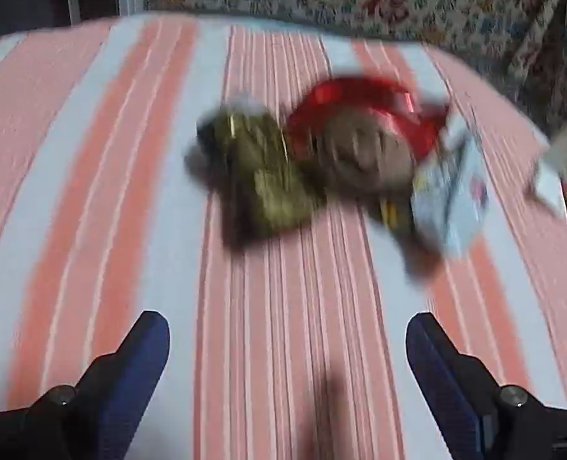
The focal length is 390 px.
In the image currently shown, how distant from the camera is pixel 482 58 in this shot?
86.4cm

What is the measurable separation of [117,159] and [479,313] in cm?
22.0

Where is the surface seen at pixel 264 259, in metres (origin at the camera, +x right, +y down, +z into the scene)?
(-0.009, 0.014, 0.188)

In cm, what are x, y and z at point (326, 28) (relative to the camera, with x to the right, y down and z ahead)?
(10.0, -46.6, 81.3)

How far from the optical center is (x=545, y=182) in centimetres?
24.5

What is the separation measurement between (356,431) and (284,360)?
0.144 feet

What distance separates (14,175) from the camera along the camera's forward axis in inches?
7.46

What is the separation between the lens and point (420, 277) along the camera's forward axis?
19.6cm

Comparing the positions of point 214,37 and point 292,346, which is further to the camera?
point 214,37

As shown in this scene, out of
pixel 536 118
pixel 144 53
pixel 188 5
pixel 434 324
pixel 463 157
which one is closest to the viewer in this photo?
pixel 434 324

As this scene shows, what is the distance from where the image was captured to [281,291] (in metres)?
0.180

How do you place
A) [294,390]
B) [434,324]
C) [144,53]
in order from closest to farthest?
[434,324], [294,390], [144,53]

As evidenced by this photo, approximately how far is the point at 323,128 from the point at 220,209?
0.068 m

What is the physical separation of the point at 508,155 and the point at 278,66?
0.197 metres

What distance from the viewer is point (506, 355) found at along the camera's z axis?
0.175 metres

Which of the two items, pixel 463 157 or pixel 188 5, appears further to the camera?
pixel 188 5

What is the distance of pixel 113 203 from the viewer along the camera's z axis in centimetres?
19.1

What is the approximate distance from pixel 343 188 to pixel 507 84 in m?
0.906

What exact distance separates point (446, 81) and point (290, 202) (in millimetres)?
236

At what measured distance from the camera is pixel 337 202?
216 millimetres

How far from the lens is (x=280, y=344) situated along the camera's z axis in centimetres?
16.4

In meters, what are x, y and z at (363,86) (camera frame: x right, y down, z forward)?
(0.042, -0.075, 0.193)

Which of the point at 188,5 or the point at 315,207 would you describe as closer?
the point at 315,207
